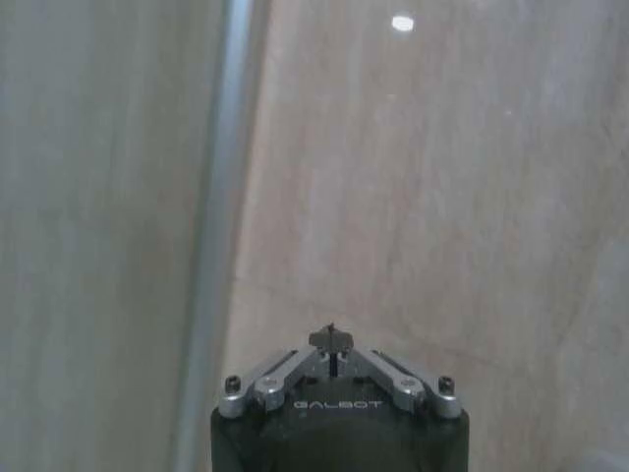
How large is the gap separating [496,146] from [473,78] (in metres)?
0.06

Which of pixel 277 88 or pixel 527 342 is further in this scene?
pixel 277 88

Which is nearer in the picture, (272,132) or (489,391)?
(489,391)

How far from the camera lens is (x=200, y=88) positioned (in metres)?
0.36

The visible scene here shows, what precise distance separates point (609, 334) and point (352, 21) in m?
0.37

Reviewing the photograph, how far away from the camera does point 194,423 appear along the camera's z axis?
38.5 centimetres

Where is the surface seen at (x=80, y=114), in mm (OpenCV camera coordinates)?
(-252, -101, 339)

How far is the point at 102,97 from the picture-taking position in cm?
34.3

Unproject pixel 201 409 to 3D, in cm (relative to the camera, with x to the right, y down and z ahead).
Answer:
(-13.8, 15.2, 38.4)

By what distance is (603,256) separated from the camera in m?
0.32

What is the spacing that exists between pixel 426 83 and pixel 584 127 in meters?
0.16

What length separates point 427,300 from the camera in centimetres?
35.4

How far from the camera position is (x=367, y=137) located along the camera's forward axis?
373mm

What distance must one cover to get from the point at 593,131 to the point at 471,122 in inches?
4.64

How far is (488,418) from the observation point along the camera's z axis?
1.111 ft

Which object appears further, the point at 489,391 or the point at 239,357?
the point at 239,357

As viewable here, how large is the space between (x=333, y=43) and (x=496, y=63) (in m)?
0.18

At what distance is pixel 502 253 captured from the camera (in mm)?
339

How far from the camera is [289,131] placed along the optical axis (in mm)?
390

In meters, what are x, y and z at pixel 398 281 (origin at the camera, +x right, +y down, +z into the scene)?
(0.092, 0.034, 0.361)

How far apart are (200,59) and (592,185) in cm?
42.8
